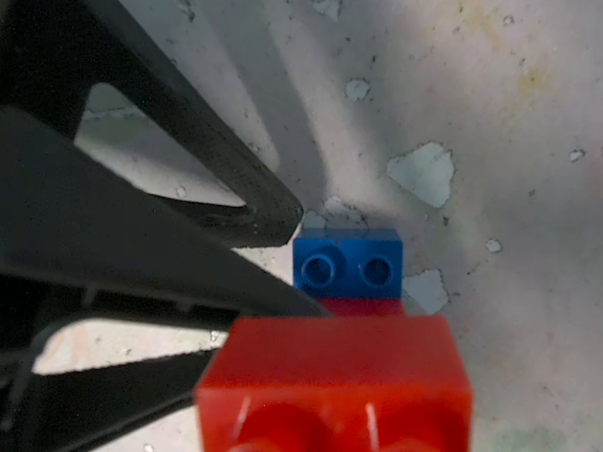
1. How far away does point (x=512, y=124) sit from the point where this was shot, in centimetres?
14.5 centimetres
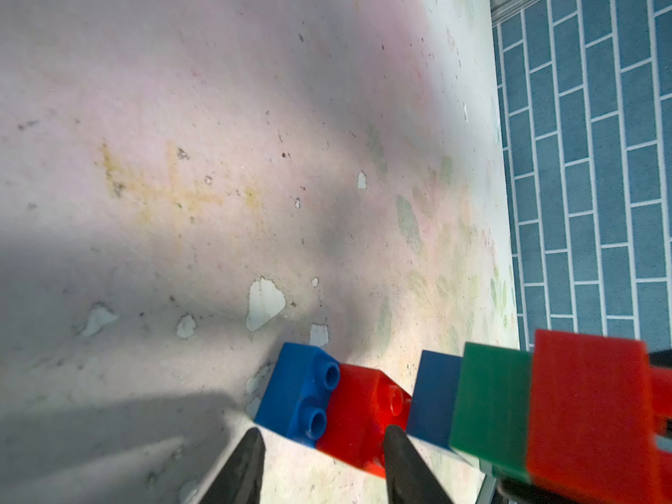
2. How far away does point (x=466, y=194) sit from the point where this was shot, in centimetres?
33.8 centimetres
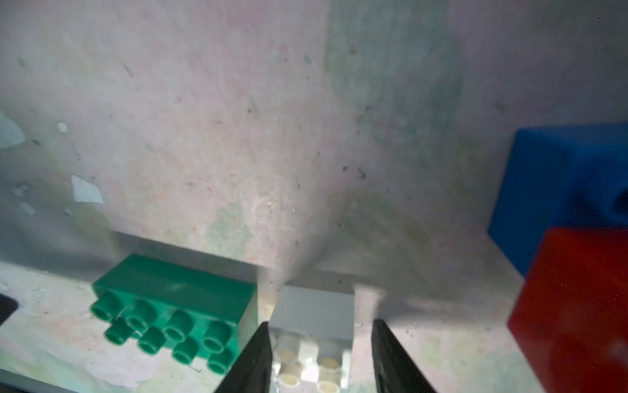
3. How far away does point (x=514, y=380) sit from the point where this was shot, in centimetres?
9.9 centimetres
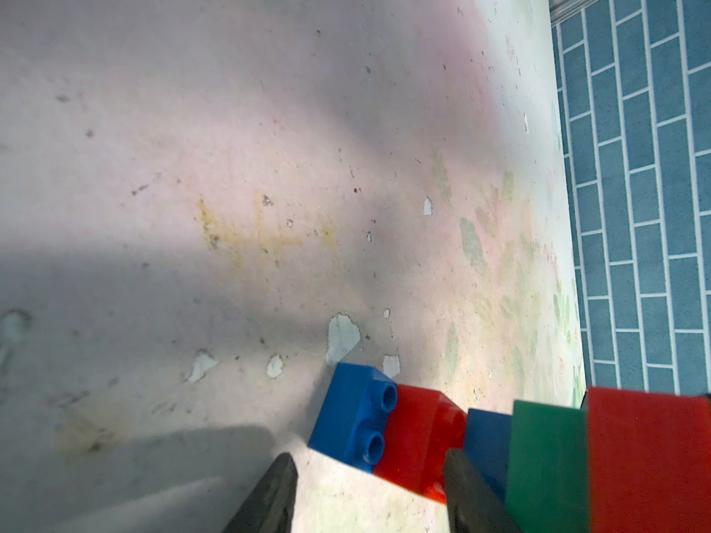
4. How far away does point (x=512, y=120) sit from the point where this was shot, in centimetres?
30.7 centimetres
